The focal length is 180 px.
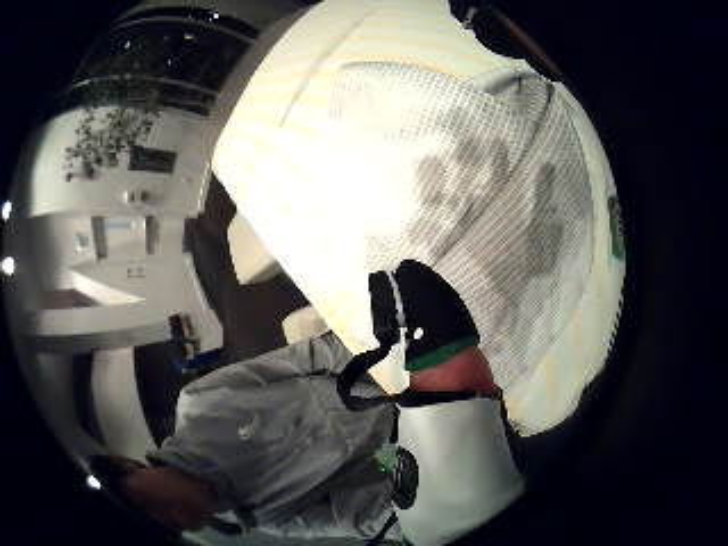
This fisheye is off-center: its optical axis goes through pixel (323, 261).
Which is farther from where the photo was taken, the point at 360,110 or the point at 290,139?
the point at 290,139

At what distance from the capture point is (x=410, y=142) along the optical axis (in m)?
0.163

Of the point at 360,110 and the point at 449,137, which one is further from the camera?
the point at 360,110

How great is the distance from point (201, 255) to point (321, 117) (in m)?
3.149

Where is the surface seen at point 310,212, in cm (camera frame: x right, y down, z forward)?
(-1.9, -7.7, 27.6)

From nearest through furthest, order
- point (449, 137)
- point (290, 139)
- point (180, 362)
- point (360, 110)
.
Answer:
point (449, 137), point (360, 110), point (290, 139), point (180, 362)

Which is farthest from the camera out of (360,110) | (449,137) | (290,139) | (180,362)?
(180,362)

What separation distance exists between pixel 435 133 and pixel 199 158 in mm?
3249

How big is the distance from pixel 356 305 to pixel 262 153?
1.257ft

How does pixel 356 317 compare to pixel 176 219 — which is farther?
pixel 176 219

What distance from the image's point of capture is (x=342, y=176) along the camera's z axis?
0.757 ft

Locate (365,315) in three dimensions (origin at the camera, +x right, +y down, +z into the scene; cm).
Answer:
(5.7, 7.3, 22.9)

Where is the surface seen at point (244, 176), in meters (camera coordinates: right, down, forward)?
(-0.207, -0.225, 0.414)

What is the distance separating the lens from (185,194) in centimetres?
238.7

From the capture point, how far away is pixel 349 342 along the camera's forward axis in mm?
253

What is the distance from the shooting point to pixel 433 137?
0.470 feet

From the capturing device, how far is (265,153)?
35.1cm

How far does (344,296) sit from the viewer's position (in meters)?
0.249

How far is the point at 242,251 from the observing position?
3.481ft

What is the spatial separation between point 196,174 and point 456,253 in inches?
133.03

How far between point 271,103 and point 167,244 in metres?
3.677

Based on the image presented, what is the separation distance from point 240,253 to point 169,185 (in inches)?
96.46

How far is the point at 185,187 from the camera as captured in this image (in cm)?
231.0
